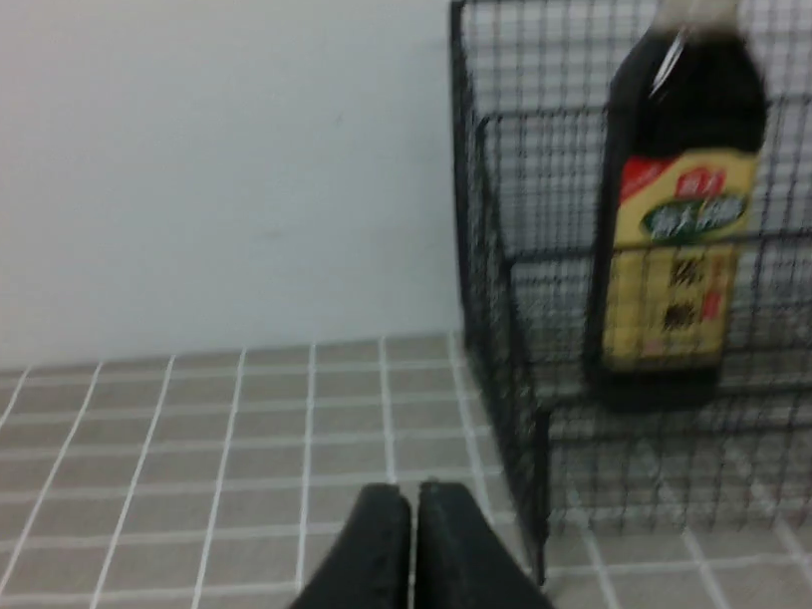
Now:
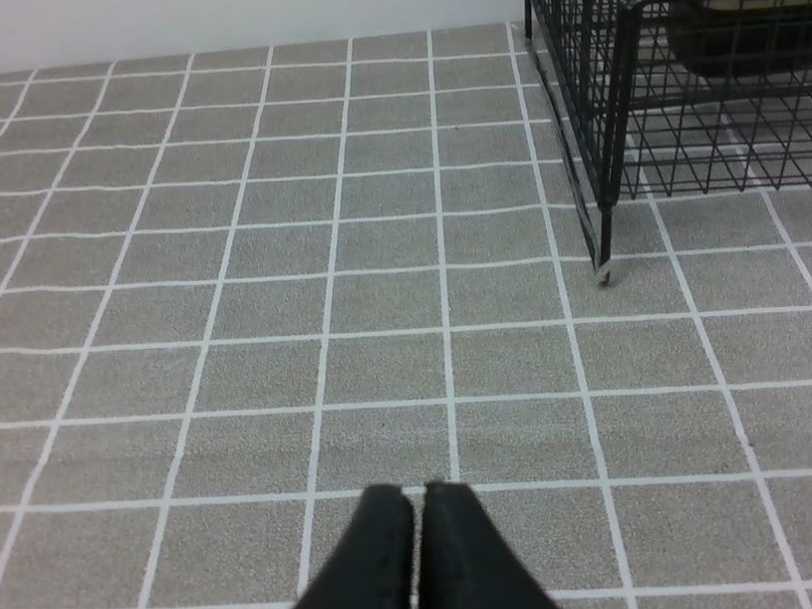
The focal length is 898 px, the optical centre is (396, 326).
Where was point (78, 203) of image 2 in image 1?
[67, 508]
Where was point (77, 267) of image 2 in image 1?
[66, 575]
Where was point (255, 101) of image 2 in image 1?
[228, 406]
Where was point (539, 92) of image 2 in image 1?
[479, 401]
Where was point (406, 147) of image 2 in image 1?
[364, 453]
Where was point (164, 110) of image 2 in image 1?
[146, 414]
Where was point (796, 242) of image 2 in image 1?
[708, 559]
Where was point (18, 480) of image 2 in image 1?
out of view
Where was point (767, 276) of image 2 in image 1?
[683, 595]
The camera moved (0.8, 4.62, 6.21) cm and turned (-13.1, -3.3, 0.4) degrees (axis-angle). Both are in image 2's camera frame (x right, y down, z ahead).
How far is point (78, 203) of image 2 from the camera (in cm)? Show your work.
In image 1: (67, 508)
Lens distortion: small
With the camera's turn undone = (67, 508) rotated by (13.1, 3.3, -0.4) degrees = (131, 301)
Parallax in y = 301 - 203 = 98 px
Pixels from centre = 301 - 326 = -25 px
Depth = (focal length · move down - pixels from centre · move ahead) / parallax = (898 · 4.62 - (-25) · 6.21) / 98 = (4148.76 - (-155.25)) / 98 = 4304.01 / 98 = 43.9 cm
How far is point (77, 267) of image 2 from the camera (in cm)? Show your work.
In image 1: (66, 575)
Lens distortion: small
With the camera's turn undone = (66, 575) rotated by (13.1, 3.3, -0.4) degrees = (135, 363)
Parallax in y = 363 - 267 = 96 px
Pixels from centre = 363 - 326 = 37 px
Depth = (focal length · move down - pixels from centre · move ahead) / parallax = (898 · 4.62 - 37 · 6.21) / 96 = (4148.76 - 229.77) / 96 = 3918.99 / 96 = 40.8 cm
